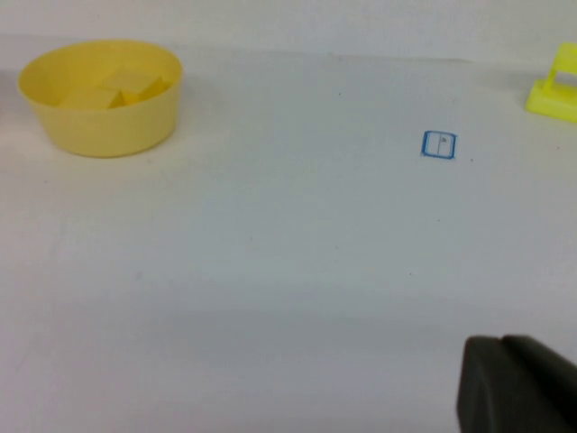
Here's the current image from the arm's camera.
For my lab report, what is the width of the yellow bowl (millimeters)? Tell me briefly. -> About 114 millimetres across.
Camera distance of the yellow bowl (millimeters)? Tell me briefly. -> Somewhere near 413 millimetres.
